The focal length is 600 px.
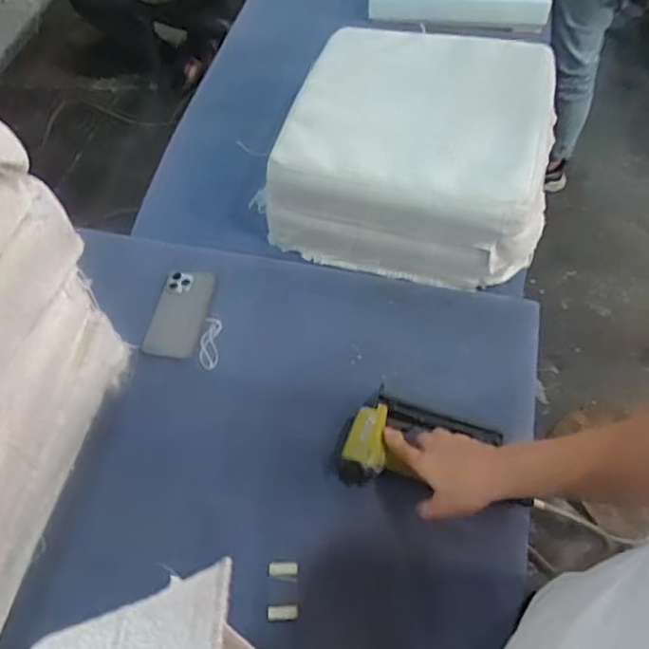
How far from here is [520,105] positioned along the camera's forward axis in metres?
1.109

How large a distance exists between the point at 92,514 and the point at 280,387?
31.2cm

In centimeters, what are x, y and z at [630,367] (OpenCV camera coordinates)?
(96.6, 13.6, 189.2)

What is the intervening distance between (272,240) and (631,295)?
1467mm

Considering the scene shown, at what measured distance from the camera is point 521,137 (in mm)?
1118

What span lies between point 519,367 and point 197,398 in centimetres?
49.2

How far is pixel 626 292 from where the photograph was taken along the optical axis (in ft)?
6.667

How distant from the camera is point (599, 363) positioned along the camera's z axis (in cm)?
187.6

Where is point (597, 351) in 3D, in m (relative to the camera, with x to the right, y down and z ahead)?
(0.863, 0.086, 1.895)

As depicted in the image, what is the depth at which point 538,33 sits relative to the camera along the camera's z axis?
1.560 metres

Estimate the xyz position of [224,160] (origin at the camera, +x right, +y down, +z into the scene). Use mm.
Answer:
(-225, -367, 1344)

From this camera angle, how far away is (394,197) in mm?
935

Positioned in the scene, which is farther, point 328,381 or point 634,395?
point 634,395

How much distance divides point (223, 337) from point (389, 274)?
0.323 meters

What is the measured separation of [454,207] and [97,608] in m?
0.747

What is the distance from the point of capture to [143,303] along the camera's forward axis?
1.072m

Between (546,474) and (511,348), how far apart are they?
13.64 inches

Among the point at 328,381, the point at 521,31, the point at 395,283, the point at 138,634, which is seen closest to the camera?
the point at 138,634

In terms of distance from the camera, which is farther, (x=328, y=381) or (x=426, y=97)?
(x=426, y=97)

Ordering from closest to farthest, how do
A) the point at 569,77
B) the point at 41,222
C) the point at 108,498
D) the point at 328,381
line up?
the point at 41,222 → the point at 108,498 → the point at 328,381 → the point at 569,77

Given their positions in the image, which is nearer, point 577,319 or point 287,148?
point 287,148

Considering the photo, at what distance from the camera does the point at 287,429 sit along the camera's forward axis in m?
0.897

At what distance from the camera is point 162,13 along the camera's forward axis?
7.814 feet
